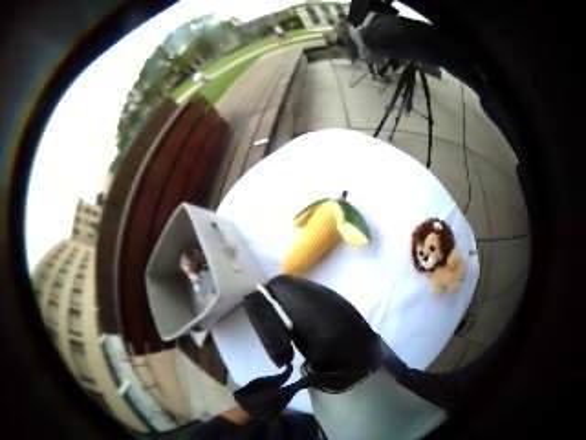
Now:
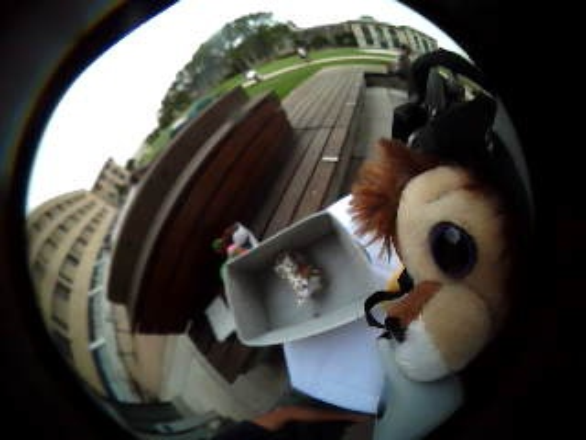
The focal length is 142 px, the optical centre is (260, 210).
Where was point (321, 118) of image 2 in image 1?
[255, 103]
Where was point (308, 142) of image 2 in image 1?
[242, 130]
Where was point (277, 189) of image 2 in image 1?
[215, 187]
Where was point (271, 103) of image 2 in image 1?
[198, 105]
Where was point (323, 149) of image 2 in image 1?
[254, 134]
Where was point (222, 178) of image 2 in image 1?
[161, 191]
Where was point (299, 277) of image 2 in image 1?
[192, 276]
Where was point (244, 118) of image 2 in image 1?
[171, 126]
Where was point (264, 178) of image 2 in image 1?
[205, 179]
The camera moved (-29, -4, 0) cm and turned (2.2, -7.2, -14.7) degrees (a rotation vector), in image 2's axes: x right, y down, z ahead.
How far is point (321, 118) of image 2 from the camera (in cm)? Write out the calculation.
Same point in image 1: (255, 103)
Lens distortion: too large to triangulate
Depth by eye ≈ 138.1 cm
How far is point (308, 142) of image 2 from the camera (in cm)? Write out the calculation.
Same point in image 1: (242, 130)
Lens distortion: too large to triangulate
Depth by eye ≈ 124.0 cm
